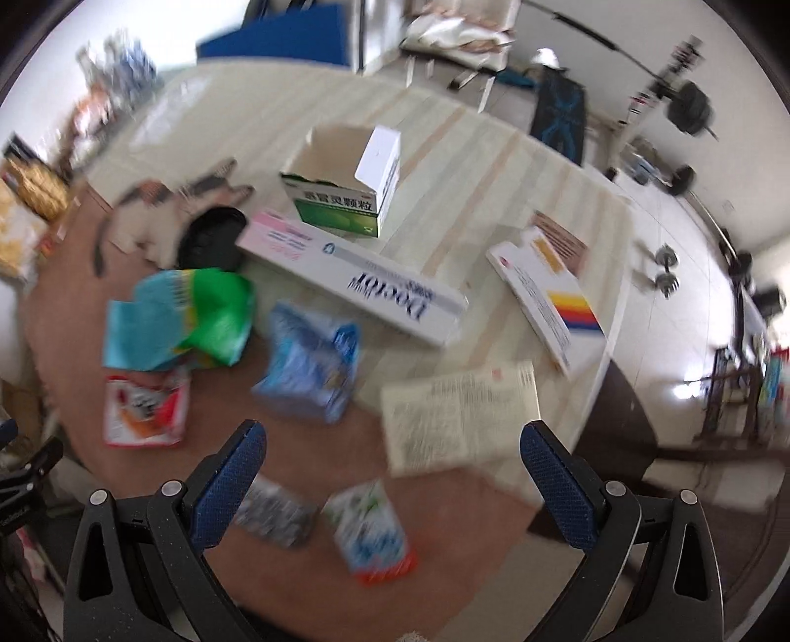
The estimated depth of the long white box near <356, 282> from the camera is 9.9 in.
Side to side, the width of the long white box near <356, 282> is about 1.9 in.
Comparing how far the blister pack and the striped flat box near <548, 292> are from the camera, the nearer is the blister pack.
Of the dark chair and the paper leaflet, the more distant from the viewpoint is the dark chair.
